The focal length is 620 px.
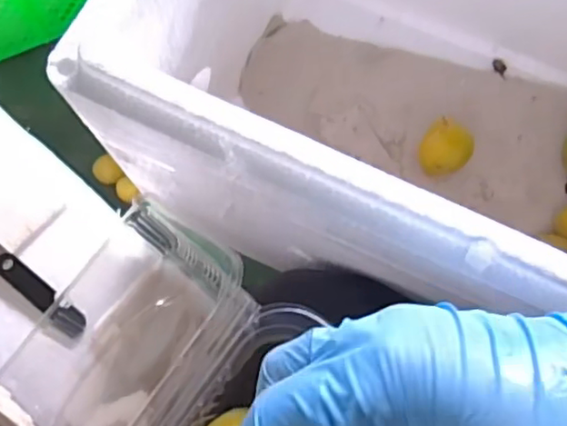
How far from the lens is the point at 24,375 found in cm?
50.3

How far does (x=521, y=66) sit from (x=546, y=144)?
80 millimetres

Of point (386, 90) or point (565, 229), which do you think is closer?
point (565, 229)

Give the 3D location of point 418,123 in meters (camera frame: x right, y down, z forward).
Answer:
(0.121, -0.081, 0.545)

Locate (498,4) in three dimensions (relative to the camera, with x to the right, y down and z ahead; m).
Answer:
(0.187, -0.181, 0.518)

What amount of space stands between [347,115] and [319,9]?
134mm

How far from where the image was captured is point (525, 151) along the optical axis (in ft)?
1.767

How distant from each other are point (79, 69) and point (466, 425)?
0.234 meters

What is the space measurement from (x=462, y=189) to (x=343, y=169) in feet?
0.900

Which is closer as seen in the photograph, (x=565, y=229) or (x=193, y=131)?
(x=193, y=131)

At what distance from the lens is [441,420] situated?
0.172 m

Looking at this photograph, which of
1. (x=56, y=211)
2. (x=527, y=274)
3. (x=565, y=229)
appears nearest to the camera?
(x=527, y=274)

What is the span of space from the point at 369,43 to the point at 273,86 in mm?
104

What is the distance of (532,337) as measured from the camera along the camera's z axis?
0.618 ft

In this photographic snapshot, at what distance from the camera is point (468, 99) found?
558 mm

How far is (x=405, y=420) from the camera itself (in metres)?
0.177

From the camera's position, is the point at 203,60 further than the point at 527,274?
Yes

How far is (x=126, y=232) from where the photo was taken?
56.7 centimetres

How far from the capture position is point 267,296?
0.399 m

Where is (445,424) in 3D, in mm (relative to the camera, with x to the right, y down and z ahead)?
(44, 57, 171)

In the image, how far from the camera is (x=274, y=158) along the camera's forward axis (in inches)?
11.19

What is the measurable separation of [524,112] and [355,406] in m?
0.447

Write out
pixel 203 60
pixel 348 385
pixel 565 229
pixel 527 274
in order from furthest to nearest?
pixel 565 229, pixel 203 60, pixel 527 274, pixel 348 385
